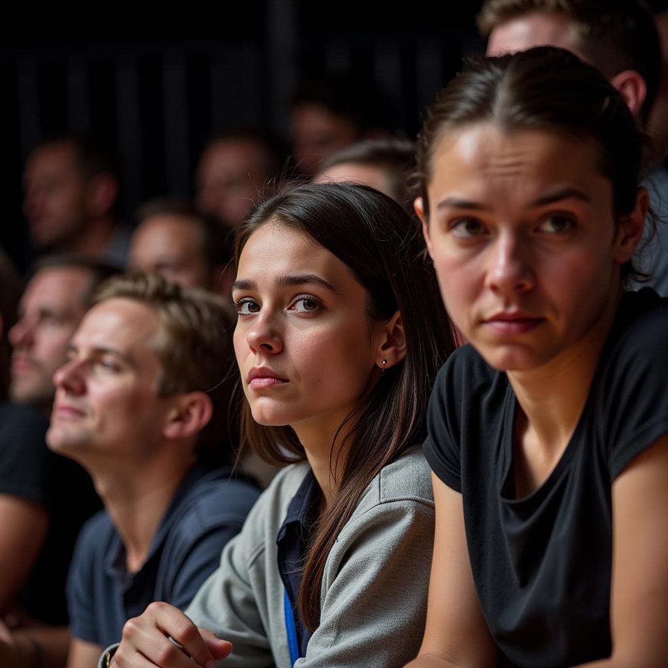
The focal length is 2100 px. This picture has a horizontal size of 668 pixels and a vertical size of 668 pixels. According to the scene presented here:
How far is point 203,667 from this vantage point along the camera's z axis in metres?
2.94

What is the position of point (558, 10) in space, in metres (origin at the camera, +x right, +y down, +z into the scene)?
(0.45, -0.65, 4.25)

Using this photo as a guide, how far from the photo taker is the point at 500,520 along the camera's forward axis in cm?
240

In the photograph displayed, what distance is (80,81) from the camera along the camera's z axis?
8859 millimetres

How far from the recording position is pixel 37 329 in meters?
5.92

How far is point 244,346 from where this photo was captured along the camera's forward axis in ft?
10.4

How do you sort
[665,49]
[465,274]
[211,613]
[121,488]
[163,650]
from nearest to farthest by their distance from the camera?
[465,274] < [163,650] < [211,613] < [121,488] < [665,49]

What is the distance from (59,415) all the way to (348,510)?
143 centimetres

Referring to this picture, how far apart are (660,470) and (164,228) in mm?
4597

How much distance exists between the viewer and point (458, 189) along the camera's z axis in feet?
7.16

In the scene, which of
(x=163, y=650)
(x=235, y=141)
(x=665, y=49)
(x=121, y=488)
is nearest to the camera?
(x=163, y=650)

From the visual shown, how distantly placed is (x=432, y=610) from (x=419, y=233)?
0.95 metres

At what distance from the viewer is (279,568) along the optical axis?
3301mm

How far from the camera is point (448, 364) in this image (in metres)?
2.73

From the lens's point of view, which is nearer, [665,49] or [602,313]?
[602,313]

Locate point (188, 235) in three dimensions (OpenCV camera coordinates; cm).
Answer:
(-45, -30, 646)

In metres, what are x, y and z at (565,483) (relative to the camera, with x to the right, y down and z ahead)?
(0.25, 0.16, 2.29)

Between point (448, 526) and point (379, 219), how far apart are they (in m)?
0.80

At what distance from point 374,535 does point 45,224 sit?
5.75 metres

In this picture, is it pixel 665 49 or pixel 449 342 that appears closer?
pixel 449 342

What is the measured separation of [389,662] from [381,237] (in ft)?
2.48

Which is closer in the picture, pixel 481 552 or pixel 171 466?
pixel 481 552

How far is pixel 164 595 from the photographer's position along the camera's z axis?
390cm
